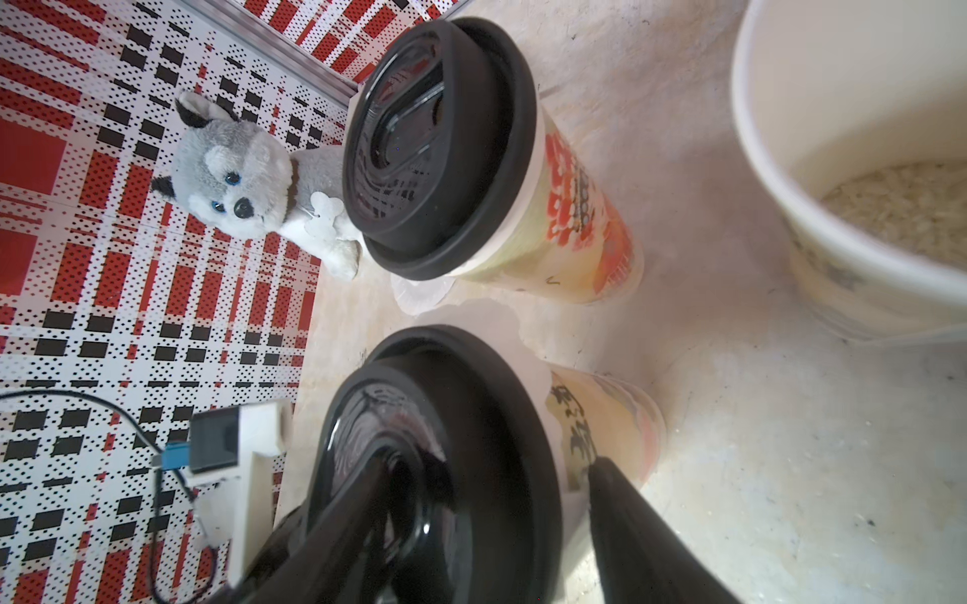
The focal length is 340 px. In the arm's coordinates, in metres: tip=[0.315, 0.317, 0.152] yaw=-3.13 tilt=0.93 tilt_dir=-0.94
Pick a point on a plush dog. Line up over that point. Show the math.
Plush dog: at (253, 190)
Spot straight below the gripper: (489, 490)
Error right in the picture ~ -0.335 m
Error up in the picture ~ 0.217 m
Picture right, in the arm's axes = (cos(yaw), sin(yaw)) = (cos(-3.13), sin(-3.13)) = (-1.000, -0.012)
Picture up, in the arm's axes = (-sin(yaw), cos(yaw)) = (0.012, -1.000)
Move = error right * picture right + error up * picture up = -0.335 * (-1.000, -0.012) + 0.217 * (0.012, -1.000) = (0.338, -0.213) m
New position = tip + move = (0.315, 0.317) + (0.338, -0.213) = (0.653, 0.104) m
Length of the move = sqrt(0.338**2 + (-0.213)**2) = 0.400 m
Lined up already (within 0.02 m)? 0.400 >= 0.02, so no
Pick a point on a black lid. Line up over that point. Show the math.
Black lid: at (444, 122)
Spot straight below the gripper: (489, 490)
Error right in the picture ~ 0.006 m (measured in the arm's xy plane; from this camera angle, the point appears left of the landing spot)
Error up in the picture ~ 0.091 m
Picture right, in the arm's axes = (cos(yaw), sin(yaw)) = (cos(-3.13), sin(-3.13)) = (-1.000, -0.012)
Picture up, in the arm's axes = (-sin(yaw), cos(yaw)) = (0.012, -1.000)
Move = error right * picture right + error up * picture up = 0.006 * (-1.000, -0.012) + 0.091 * (0.012, -1.000) = (-0.005, -0.091) m
New position = tip + move = (0.315, 0.317) + (-0.005, -0.091) = (0.310, 0.226) m
Length of the move = sqrt((-0.005)**2 + (-0.091)**2) = 0.091 m
Lined up already (within 0.02 m)? 0.091 >= 0.02, so no
